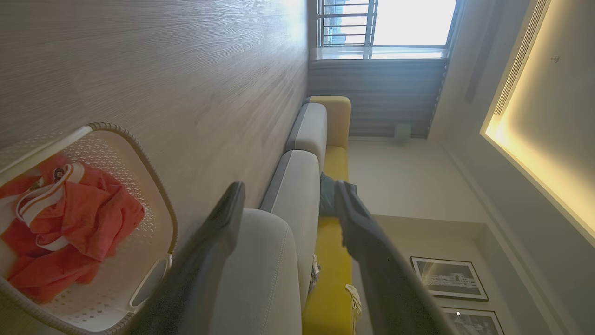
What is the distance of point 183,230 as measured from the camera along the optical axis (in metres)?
0.721

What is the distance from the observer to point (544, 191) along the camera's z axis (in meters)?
1.931

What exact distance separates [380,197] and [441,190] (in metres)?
0.797

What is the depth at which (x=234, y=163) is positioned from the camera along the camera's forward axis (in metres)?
1.088

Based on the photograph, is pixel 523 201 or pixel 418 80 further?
pixel 418 80

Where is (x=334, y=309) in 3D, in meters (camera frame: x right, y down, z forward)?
(0.246, 0.925, 1.410)

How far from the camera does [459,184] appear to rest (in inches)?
112.96

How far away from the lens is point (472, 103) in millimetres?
3042

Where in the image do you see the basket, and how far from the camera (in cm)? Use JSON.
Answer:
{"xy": [157, 204], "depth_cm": 44.7}

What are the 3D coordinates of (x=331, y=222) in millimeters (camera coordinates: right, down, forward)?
(307, 528, 1968)

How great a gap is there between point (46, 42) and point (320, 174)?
201.1 cm

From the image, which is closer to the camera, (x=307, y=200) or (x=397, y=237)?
(x=307, y=200)

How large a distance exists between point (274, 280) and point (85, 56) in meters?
0.643

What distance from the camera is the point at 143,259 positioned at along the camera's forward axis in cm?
44.2

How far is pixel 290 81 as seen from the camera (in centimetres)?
219.0

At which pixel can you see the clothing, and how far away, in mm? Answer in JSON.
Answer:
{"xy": [70, 223], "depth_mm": 324}

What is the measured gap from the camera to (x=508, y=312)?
196.2 cm

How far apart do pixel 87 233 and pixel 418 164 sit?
360.2cm

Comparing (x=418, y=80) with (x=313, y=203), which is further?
(x=418, y=80)

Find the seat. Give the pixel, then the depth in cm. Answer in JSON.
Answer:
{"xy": [260, 274], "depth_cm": 60.4}
